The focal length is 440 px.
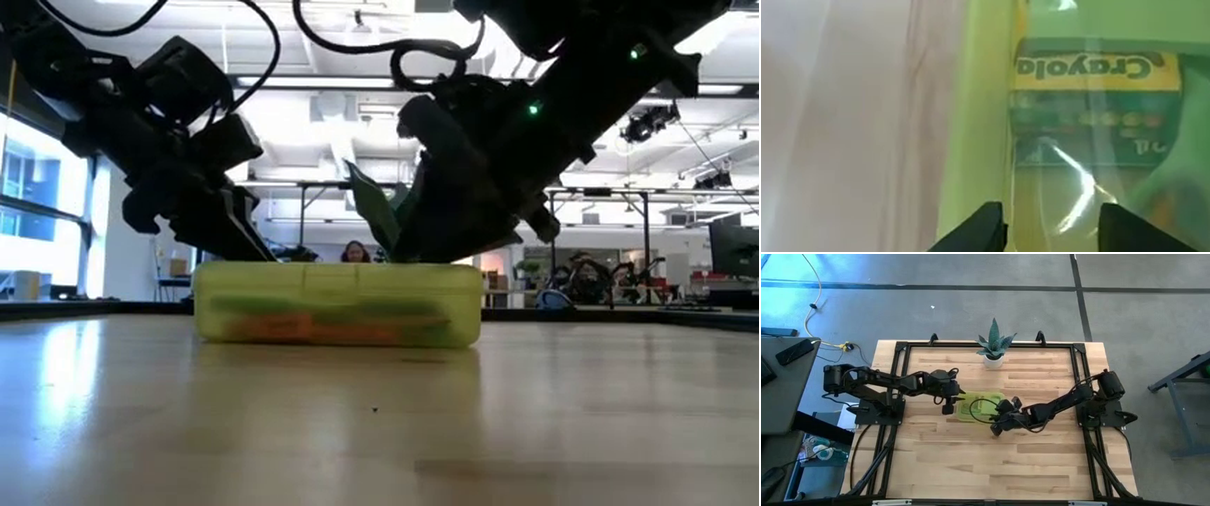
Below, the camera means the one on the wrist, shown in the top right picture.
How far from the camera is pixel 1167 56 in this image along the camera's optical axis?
0.583ft

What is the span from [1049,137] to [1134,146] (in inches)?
1.27

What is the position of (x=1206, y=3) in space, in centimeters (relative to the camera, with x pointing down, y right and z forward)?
(-5.2, 9.4, 18.4)

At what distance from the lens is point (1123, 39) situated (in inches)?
7.16

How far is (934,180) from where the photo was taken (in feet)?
0.586

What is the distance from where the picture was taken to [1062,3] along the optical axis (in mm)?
201

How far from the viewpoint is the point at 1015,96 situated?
18.1 cm

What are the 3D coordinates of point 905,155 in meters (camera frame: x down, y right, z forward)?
(0.012, -0.033, 0.188)

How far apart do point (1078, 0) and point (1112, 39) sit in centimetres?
2.8

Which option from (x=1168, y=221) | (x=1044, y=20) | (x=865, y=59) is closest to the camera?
(x=1168, y=221)

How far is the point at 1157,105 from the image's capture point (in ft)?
0.555

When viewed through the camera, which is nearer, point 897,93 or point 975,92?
point 975,92

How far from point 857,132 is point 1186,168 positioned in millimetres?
136

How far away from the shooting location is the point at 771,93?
0.219 m

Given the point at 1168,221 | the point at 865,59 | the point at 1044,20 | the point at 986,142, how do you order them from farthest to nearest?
the point at 865,59 > the point at 1044,20 > the point at 986,142 > the point at 1168,221

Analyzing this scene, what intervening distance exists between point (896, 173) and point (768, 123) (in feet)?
0.230

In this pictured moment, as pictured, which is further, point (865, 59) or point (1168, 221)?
point (865, 59)

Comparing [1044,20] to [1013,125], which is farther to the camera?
[1044,20]

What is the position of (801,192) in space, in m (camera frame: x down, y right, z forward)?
(0.027, -0.075, 0.186)

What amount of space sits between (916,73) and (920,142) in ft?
0.126

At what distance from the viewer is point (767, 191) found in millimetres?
190

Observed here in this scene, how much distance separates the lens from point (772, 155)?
0.654 ft

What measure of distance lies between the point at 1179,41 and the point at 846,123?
0.146m
